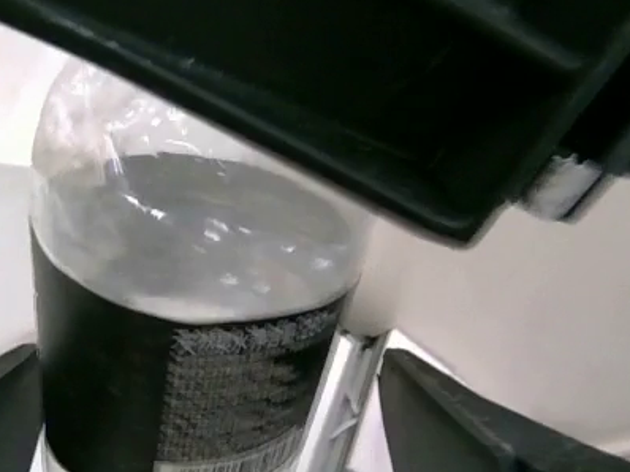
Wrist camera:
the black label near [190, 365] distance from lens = 0.10 meters
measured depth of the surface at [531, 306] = 0.62 meters
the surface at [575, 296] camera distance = 0.59 meters
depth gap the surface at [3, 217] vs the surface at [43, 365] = 0.14 meters
